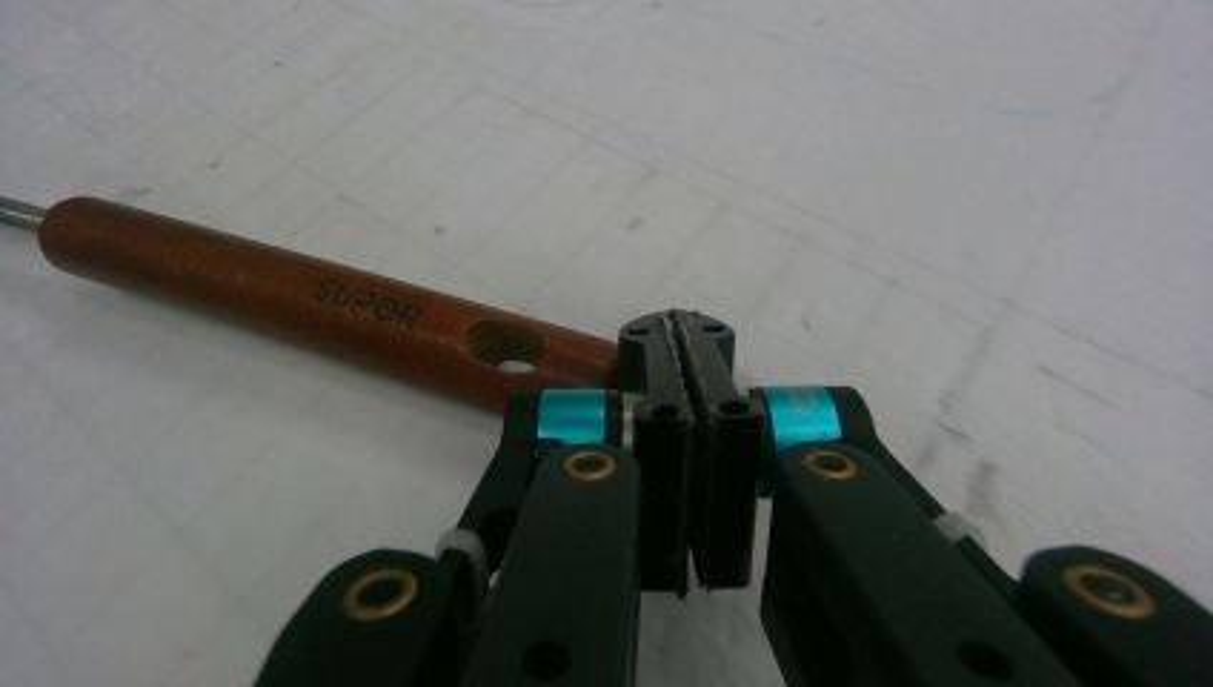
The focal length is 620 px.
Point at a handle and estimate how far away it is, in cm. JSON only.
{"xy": [287, 293], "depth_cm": 12.0}
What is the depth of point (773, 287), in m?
0.128
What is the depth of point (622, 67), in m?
0.168
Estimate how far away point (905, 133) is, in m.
0.148
